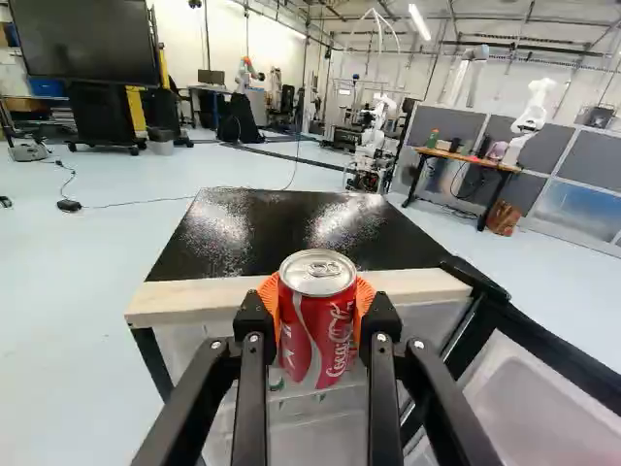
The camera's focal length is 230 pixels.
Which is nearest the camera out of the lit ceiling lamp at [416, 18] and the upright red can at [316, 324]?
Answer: The upright red can is nearer.
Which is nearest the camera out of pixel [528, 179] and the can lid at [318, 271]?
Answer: The can lid at [318, 271] is nearer.
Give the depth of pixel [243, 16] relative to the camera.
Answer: Approximately 573.0cm.
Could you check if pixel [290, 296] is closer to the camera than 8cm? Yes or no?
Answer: no
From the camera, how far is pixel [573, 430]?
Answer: Somewhere near 25.6cm.
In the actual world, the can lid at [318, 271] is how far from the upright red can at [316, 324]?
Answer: Best guess: 3.5cm.
